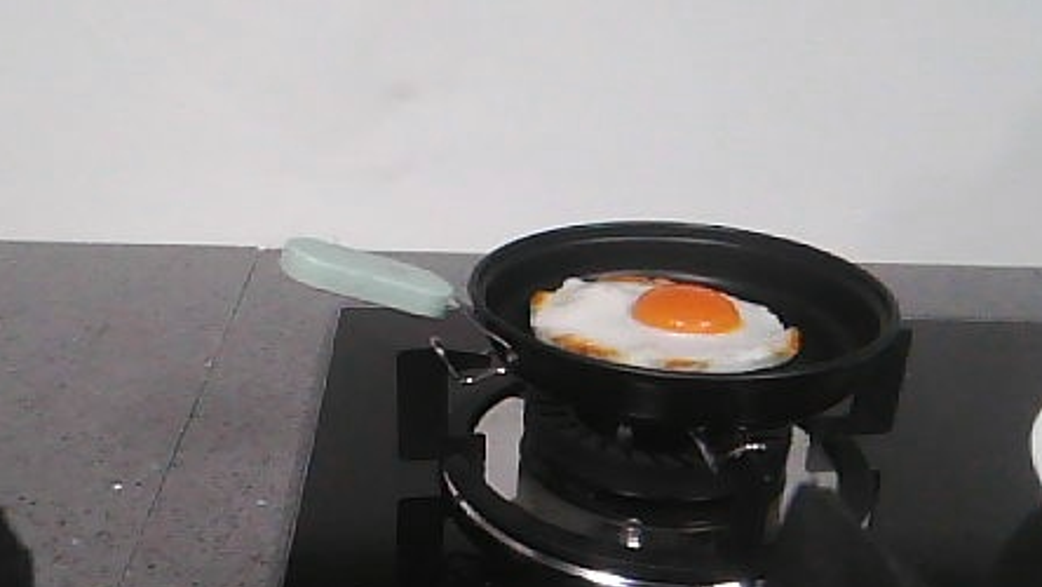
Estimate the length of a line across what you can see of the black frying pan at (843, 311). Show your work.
True span ≈ 15.7 cm
Edges: (479, 324), (900, 324)
Span in pixels = 900 - 479 = 421 px
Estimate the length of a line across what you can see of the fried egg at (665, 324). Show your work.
True span ≈ 10.7 cm
Edges: (530, 307), (798, 341)
Span in pixels = sqrt((798 - 530)^2 + (341 - 307)^2) = 270 px
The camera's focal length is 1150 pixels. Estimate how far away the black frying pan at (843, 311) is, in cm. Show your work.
Depth = focal length * true span / span in pixels = 1150 * 15.7 / 421 = 42.9 cm
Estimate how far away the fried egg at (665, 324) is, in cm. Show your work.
Depth = focal length * true span / span in pixels = 1150 * 10.7 / 270 = 45.6 cm
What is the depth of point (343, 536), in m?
0.452
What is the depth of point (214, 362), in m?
0.593
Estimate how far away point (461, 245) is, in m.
0.742
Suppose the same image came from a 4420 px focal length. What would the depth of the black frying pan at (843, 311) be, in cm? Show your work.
Depth = focal length * true span / span in pixels = 4420 * 15.7 / 421 = 164.8 cm
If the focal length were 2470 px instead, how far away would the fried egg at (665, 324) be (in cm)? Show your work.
Depth = focal length * true span / span in pixels = 2470 * 10.7 / 270 = 97.9 cm
